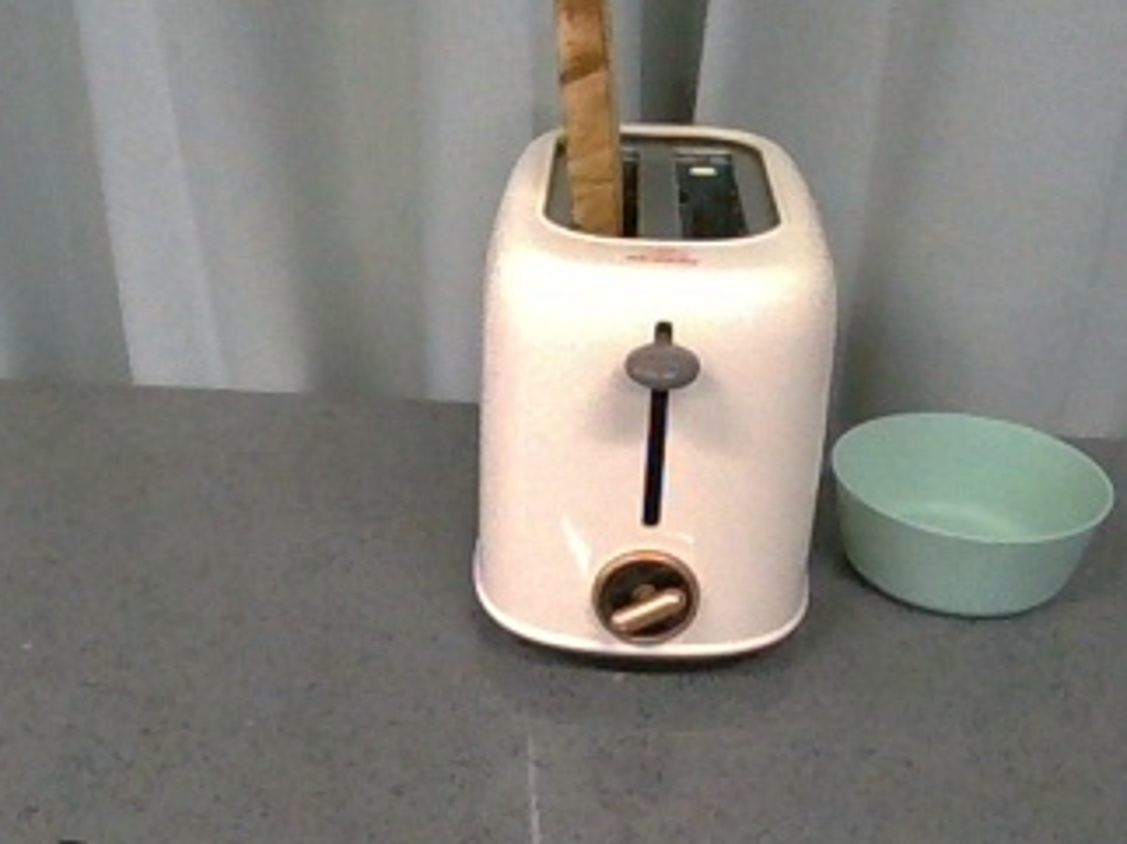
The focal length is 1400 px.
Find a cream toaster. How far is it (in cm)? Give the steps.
Position in the image: (656, 358)
Endpoints: (484, 386), (827, 399)
Apparent size = sqrt((827 - 484)**2 + (399 - 386)**2) = 343 px
Physical size ~ 12.3 cm
Distance = focal length * physical size / apparent size = 1400 * 12.3 / 343 = 50.2 cm
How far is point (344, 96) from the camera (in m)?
0.724
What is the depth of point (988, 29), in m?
0.649
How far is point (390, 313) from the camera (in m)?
0.781
